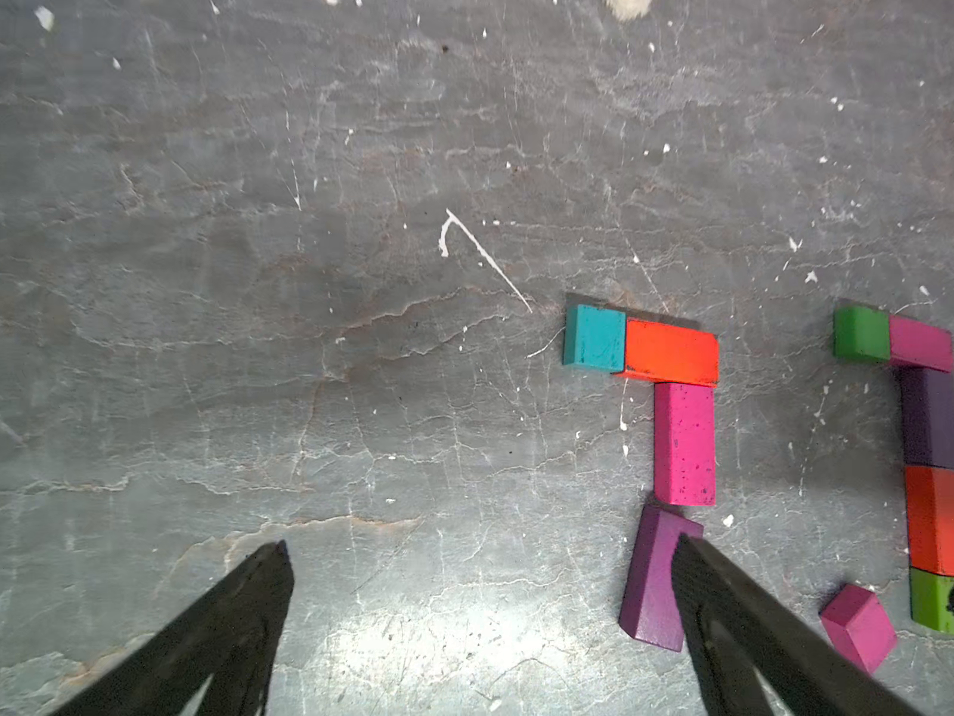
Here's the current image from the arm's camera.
1. How far sideways, vertically and forward or back is the purple block located at [651, 576] from the tool tip?
Right: 8.7 cm; down: 10.5 cm; forward: 7.0 cm
2. Determine whether the long pink block located at [684, 443] is within 8 cm of the end-effector fingertips.
No
3. Would a move to the left bring the gripper in line with the teal block located at [594, 338]?
No
4. Euclidean distance, fingertips → the red block located at [670, 354]?
17.1 cm
5. Ignoring left-right and up-down, how far ahead of the fingers along the tool axis is the teal block located at [594, 338]?
13.0 cm
